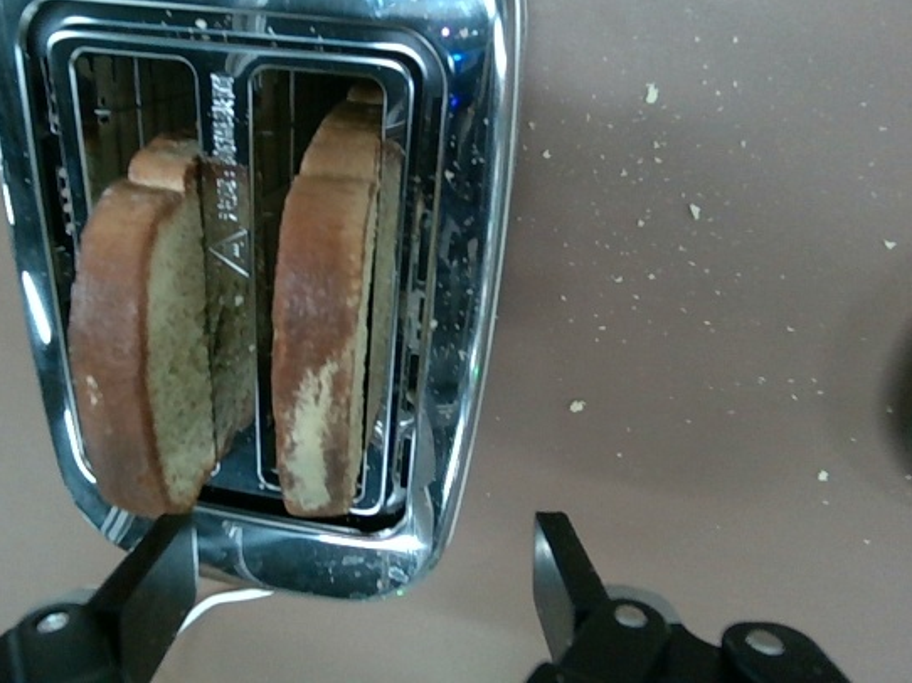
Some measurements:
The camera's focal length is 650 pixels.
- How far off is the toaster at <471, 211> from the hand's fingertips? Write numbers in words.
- nine centimetres
